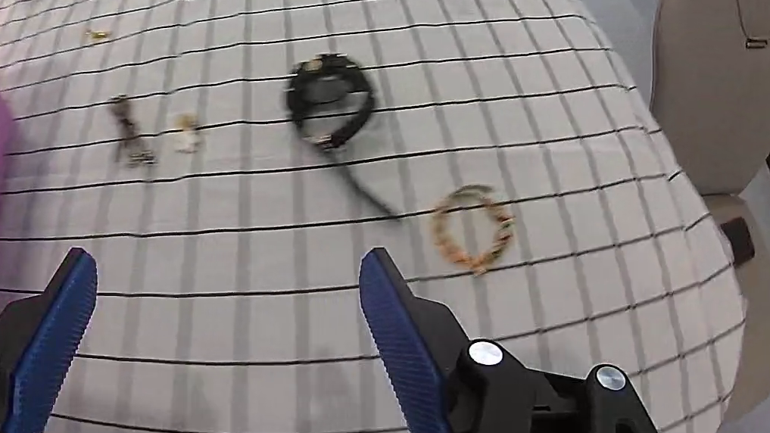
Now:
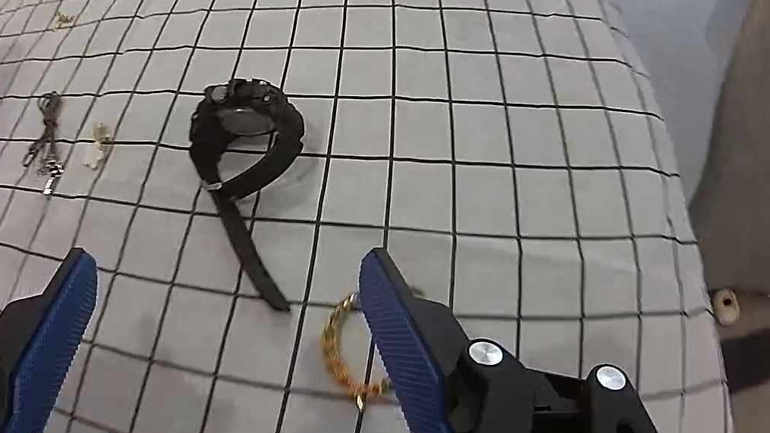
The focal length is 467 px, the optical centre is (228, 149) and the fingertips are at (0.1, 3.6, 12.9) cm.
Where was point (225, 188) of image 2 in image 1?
[332, 141]
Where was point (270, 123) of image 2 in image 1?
[348, 87]
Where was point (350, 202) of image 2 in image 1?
[417, 139]
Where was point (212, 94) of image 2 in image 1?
[305, 67]
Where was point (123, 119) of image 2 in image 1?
[202, 108]
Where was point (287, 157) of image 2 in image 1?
[367, 113]
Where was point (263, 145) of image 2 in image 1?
[347, 107]
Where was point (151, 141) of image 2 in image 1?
[240, 121]
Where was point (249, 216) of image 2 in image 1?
[347, 162]
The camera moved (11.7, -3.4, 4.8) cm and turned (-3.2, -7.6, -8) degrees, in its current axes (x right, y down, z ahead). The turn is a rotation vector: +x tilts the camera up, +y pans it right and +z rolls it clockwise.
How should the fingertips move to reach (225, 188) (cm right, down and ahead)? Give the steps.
Same point in image 1: (332, 141)
Lens distortion: small
Without the rotation = (332, 141) rotated by (3.2, 7.6, 8) degrees = (401, 134)
Shift in x = 401 - 225 = 176 px
Pixels from centre = 401 - 228 = 173 px
Depth = (focal length · move right - pixels from centre · move ahead) / shift = (467 · 11.7 - 173 · 4.8) / 176 = (5463.9 - 830.4) / 176 = 4633.5 / 176 = 26.3 cm
Right of the camera = (x - centre x) · depth / focal length = (225 - 228) · 26.3 / 467 = -0.2 cm
Down from the camera = (y - centre y) · depth / focal length = (188 - 149) · 26.3 / 467 = 2.2 cm
From the fingertips = (right, down, depth) - fingertips = (-0.2, 2.2, 26.3) - (0.1, 3.6, 12.9) = (-0.3, -1.4, 13.4) cm
Between the fingers? no
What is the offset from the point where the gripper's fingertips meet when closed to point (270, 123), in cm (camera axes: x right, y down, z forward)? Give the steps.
Same point in image 1: (348, 87)
Lens distortion: small
Without the rotation = (348, 87) rotated by (3.2, 7.6, 8) degrees = (428, 80)
Shift in x = 428 - 270 = 158 px
Pixels from centre = 428 - 228 = 200 px
Depth = (focal length · move right - pixels from centre · move ahead) / shift = (467 · 11.7 - 200 · 4.8) / 158 = (5463.9 - 960) / 158 = 4503.9 / 158 = 28.5 cm
Right of the camera = (x - centre x) · depth / focal length = (270 - 228) · 28.5 / 467 = 2.6 cm
Down from the camera = (y - centre y) · depth / focal length = (123 - 149) · 28.5 / 467 = -1.6 cm
From the fingertips = (right, down, depth) - fingertips = (2.6, -1.6, 28.5) - (0.1, 3.6, 12.9) = (2.5, -5.2, 15.6) cm
Between the fingers? no
